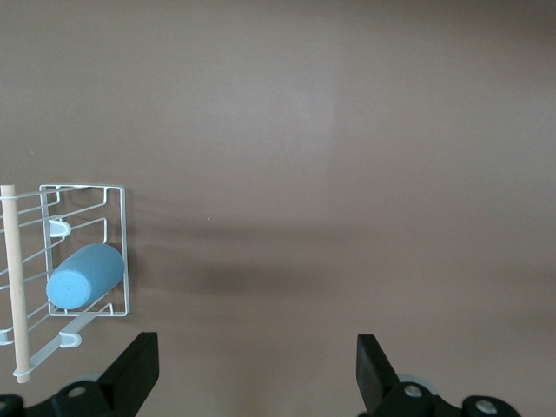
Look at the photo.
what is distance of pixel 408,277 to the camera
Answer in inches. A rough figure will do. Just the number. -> 24
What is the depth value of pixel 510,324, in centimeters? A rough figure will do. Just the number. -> 63
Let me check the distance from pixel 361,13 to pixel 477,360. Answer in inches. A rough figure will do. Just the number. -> 26
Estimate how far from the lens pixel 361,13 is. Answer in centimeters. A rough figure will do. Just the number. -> 53
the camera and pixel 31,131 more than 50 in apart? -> No
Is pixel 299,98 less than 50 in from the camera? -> Yes
